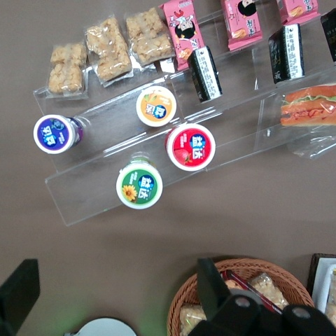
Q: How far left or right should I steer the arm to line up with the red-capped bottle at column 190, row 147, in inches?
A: 2.7 in right
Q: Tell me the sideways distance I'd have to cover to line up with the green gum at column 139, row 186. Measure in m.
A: 0.011 m right
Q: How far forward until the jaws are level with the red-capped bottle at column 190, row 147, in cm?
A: About 16.3 cm
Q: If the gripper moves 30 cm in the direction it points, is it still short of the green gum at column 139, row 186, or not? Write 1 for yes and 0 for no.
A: 0
